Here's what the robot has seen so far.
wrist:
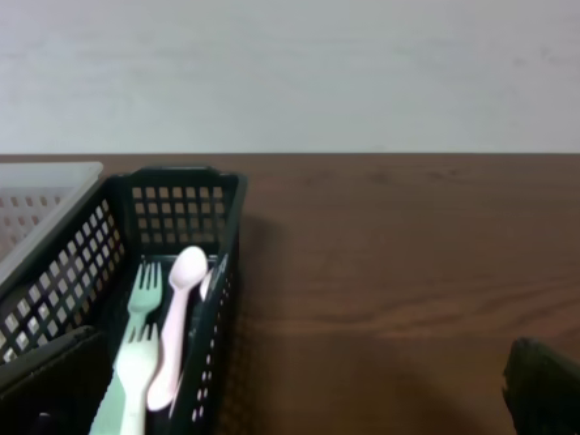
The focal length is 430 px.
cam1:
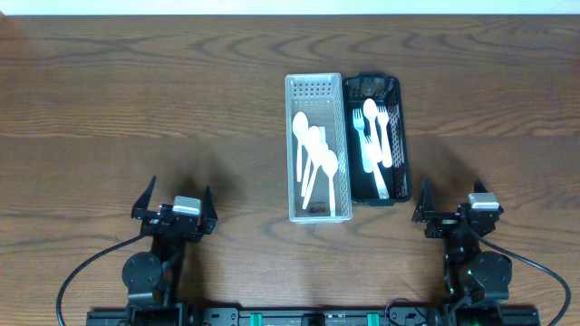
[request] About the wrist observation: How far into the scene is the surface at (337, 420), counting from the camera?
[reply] Approximately 265 mm.
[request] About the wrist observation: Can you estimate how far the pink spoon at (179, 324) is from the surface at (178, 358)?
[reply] roughly 27 mm
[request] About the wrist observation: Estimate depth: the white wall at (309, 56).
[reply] I'd estimate 521 mm.
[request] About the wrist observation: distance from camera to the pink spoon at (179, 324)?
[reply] It's 311 mm away.
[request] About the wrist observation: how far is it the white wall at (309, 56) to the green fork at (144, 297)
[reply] Close to 346 mm.
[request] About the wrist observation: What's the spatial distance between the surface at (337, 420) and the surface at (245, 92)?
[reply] 415 mm
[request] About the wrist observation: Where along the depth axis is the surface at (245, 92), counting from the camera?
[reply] Roughly 552 mm.
